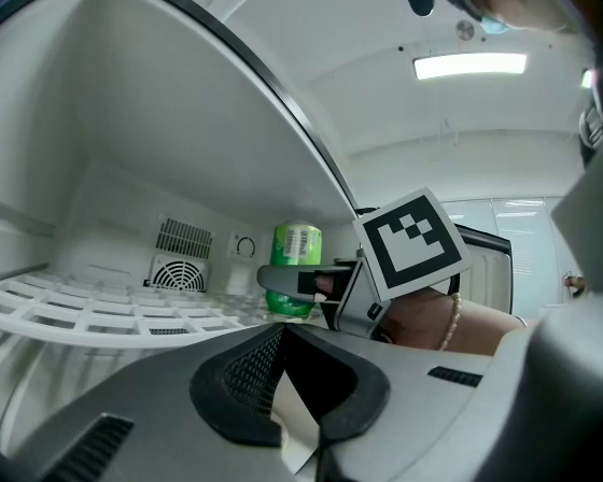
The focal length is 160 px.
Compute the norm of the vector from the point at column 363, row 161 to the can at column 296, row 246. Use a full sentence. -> The direct distance between the point at column 363, row 161 and the can at column 296, row 246 works out to 3.002 m.
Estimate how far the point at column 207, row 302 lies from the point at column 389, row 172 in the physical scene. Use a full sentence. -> The point at column 207, row 302 lies at a distance from the point at column 389, row 172 of about 2.980 m.
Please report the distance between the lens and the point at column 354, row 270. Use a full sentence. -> As far as I can tell, the point at column 354, row 270 is 0.114 m from the camera.
